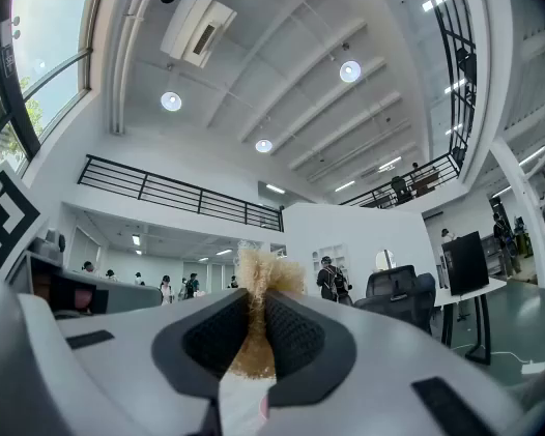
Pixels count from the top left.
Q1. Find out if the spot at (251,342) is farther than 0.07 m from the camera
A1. yep

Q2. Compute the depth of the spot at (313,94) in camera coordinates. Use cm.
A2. 382.4 cm

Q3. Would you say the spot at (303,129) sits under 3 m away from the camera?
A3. nope

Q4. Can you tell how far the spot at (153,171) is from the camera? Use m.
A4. 3.168 m

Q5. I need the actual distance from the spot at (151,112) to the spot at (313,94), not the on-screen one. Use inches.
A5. 193.0 in

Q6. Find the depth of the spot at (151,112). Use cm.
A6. 328.4 cm

